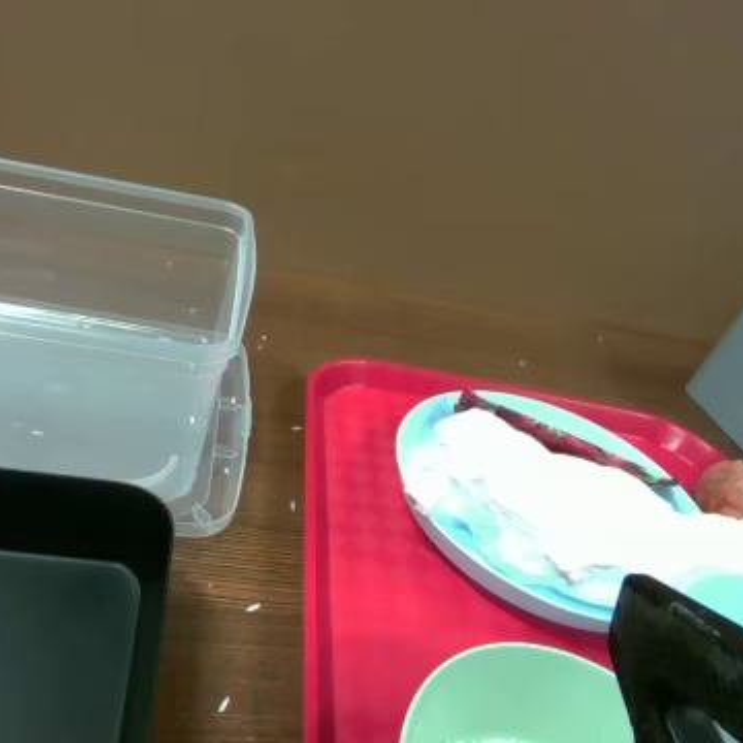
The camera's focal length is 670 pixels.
vertical end effector jog to the pale green round bowl near (523, 692) in wrist frame:
0.146 m down
distance, fingertips to the red tray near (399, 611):
0.234 m
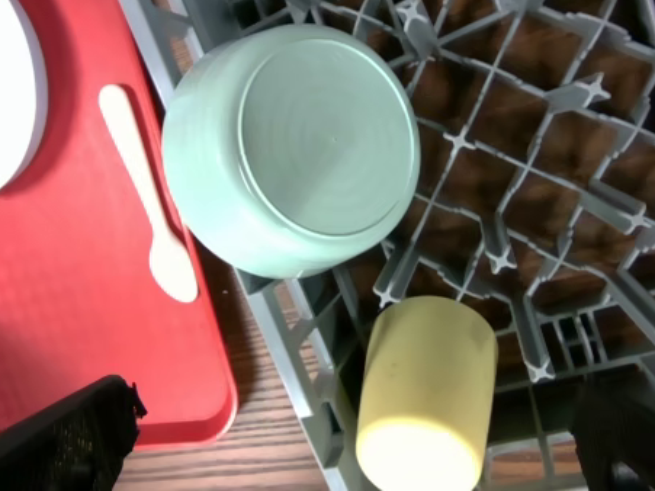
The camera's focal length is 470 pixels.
distance, fingertips to the red tray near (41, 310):
0.386 m
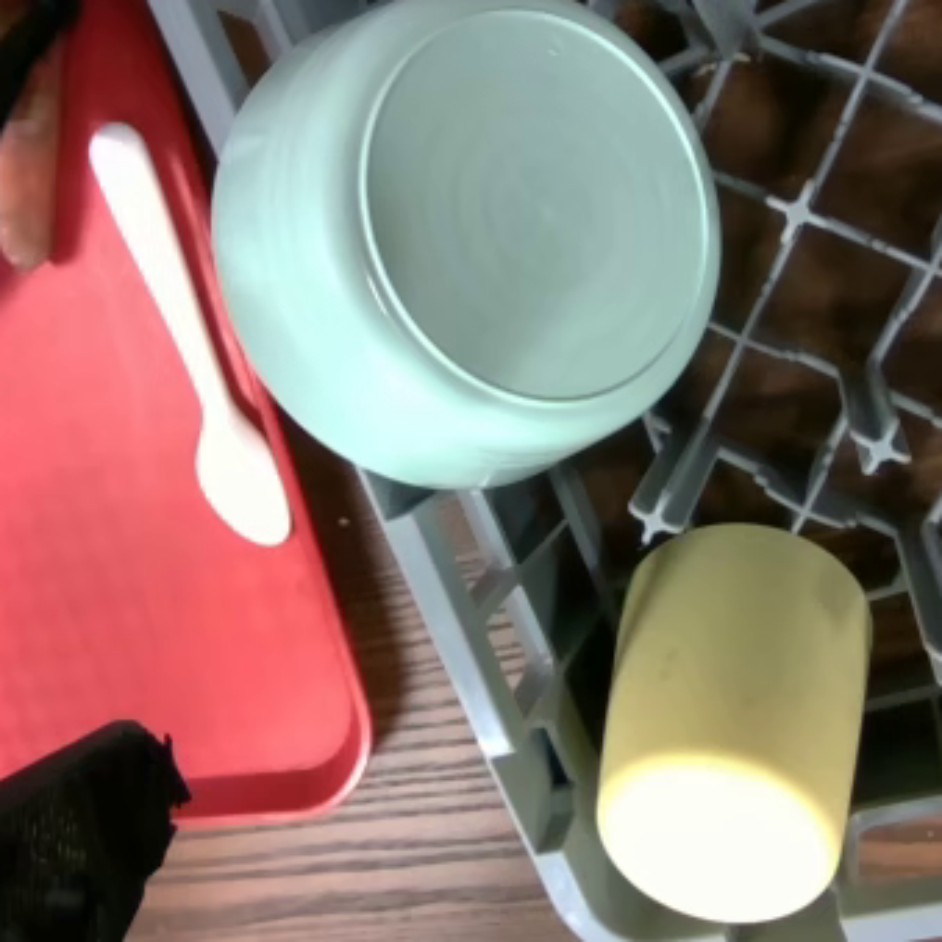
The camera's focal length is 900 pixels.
distance, fingertips to the red tray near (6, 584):
0.381 m
